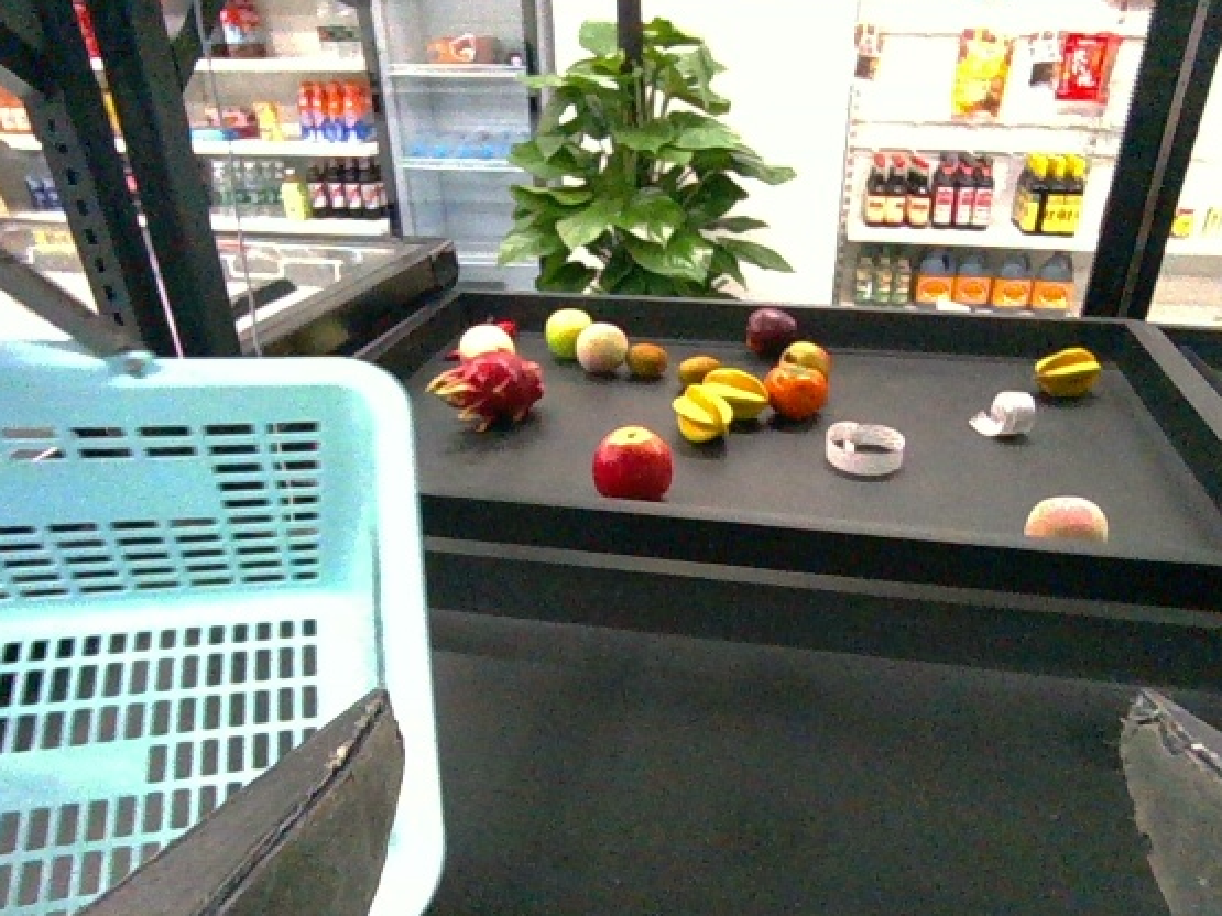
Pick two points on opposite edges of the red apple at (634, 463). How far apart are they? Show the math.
Real size ~ 9.1 cm
Endpoints: (593, 463), (672, 463)
Apparent size = 672 - 593 = 79 px
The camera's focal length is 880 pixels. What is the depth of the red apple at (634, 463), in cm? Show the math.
Depth = focal length * real size / apparent size = 880 * 9.1 / 79 = 101.4 cm
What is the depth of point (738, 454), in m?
1.123
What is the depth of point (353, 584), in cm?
55.5
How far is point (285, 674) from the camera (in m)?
0.529
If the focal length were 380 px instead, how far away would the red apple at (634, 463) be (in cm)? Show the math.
Depth = focal length * real size / apparent size = 380 * 9.1 / 79 = 43.8 cm
